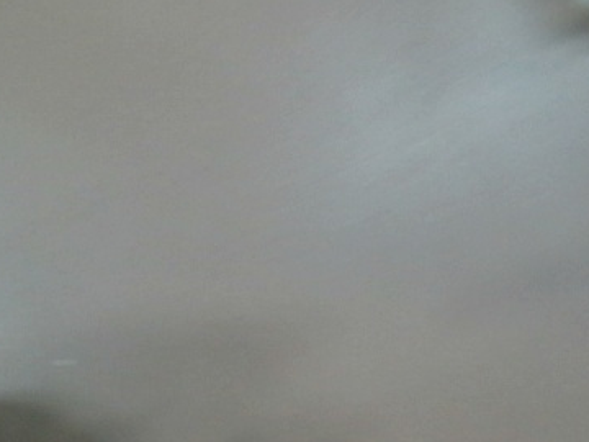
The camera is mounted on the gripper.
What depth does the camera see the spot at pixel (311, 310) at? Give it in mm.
374 mm
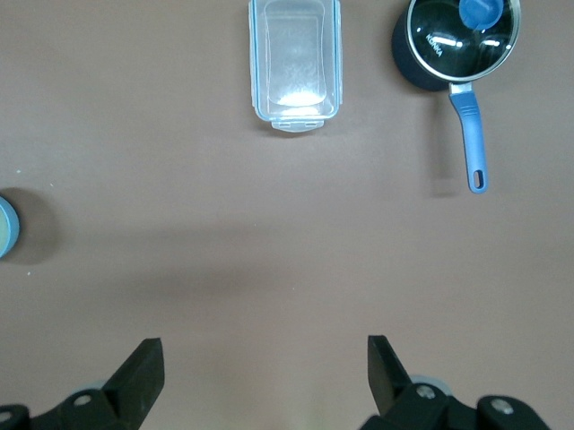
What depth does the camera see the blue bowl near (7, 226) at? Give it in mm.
564 mm
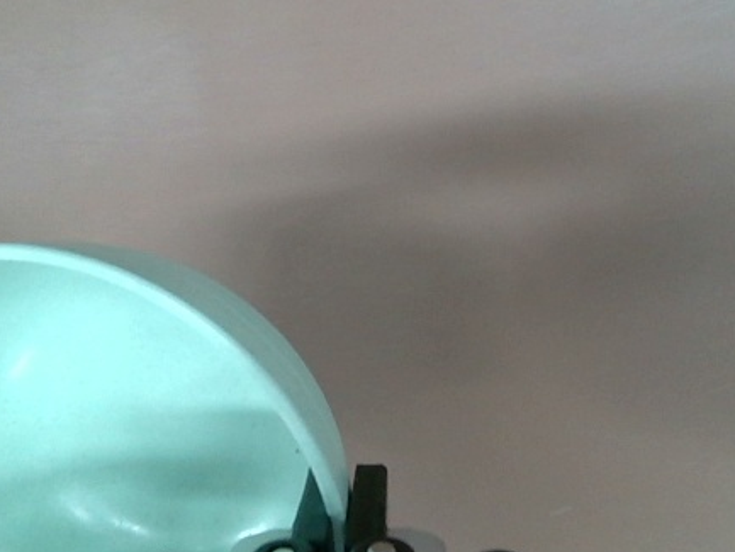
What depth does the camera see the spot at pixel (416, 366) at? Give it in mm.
334 mm
